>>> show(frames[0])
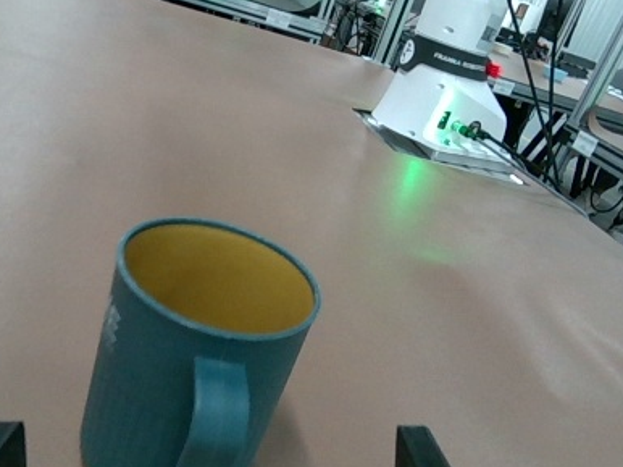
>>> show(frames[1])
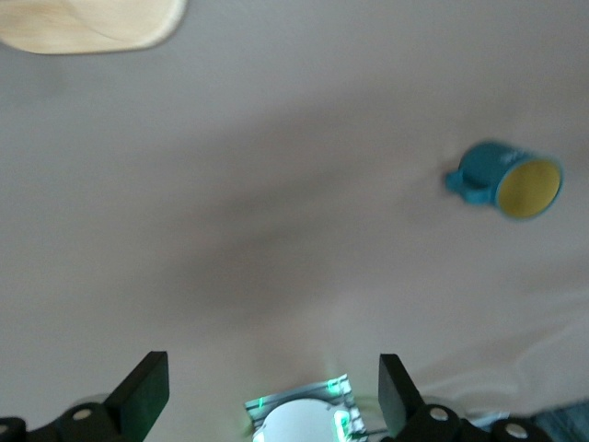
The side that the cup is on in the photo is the right.
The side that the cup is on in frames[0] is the left.
